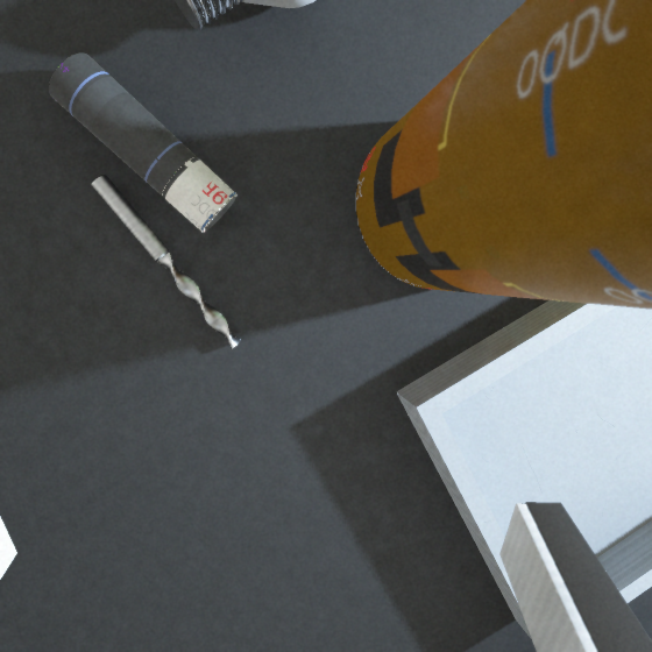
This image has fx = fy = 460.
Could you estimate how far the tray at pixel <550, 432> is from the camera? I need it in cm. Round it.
Around 16 cm.
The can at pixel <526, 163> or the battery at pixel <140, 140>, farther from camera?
The battery.
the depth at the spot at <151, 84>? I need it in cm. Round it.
Around 13 cm.
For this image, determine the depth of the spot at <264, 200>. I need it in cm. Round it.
Around 14 cm.
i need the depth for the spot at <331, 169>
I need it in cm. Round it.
Around 14 cm.
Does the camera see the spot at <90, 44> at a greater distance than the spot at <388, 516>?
No.
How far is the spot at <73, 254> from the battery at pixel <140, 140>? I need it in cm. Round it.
Around 4 cm.
